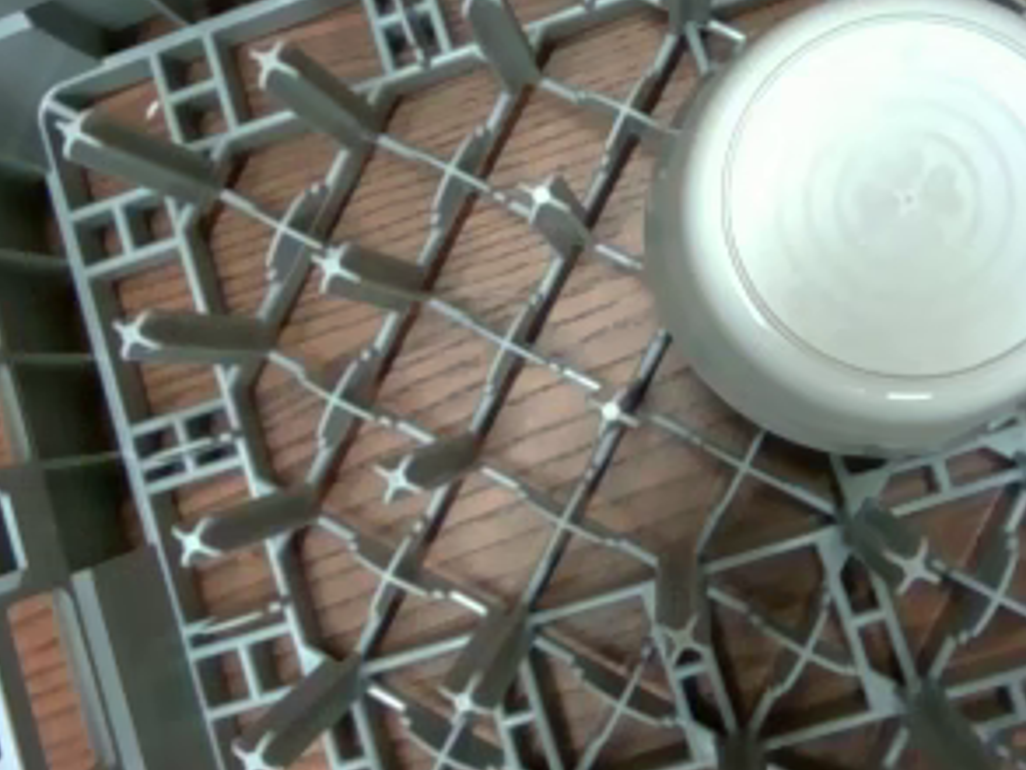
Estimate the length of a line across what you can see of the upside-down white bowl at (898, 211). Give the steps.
True size ≈ 9.9 cm
Edges: (758, 44), (1025, 400)
Size in the image = √((1025 − 758)² + (400 − 44)²) = 445 px
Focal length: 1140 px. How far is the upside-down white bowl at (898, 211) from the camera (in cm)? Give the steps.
Distance = focal length × true size ÷ size in the image = 1140 × 9.9 ÷ 445 = 25.4 cm
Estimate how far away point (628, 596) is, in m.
0.339
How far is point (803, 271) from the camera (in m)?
0.254
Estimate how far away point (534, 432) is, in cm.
35.0
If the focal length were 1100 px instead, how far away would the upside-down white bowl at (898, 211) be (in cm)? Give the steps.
Distance = focal length × true size ÷ size in the image = 1100 × 9.9 ÷ 445 = 24.5 cm
